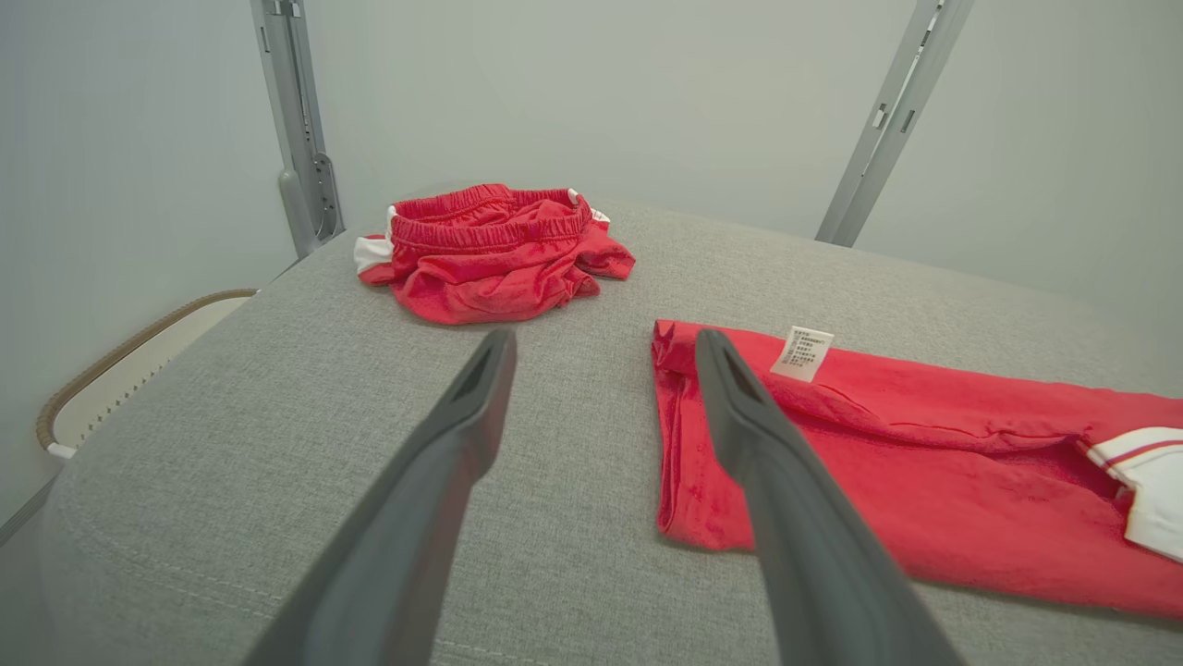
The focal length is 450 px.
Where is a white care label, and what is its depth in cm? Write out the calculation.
Location: (807, 345)
Edge pixels: (791, 377), (814, 330)
Size in pixels = sqrt((814 - 791)**2 + (377 - 330)**2) = 52 px
Actual size ~ 2.9 cm
Depth = focal length * actual size / size in pixels = 450 * 2.9 / 52 = 25.1 cm
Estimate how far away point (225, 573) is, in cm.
19.5
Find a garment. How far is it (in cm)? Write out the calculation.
Location: (491, 251)
Edge pixels: (354, 261), (621, 245)
Size in pixels = sqrt((621 - 354)**2 + (261 - 245)**2) = 267 px
Actual size ~ 20.3 cm
Depth = focal length * actual size / size in pixels = 450 * 20.3 / 267 = 34.2 cm
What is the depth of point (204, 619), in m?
0.191
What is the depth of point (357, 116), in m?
0.849
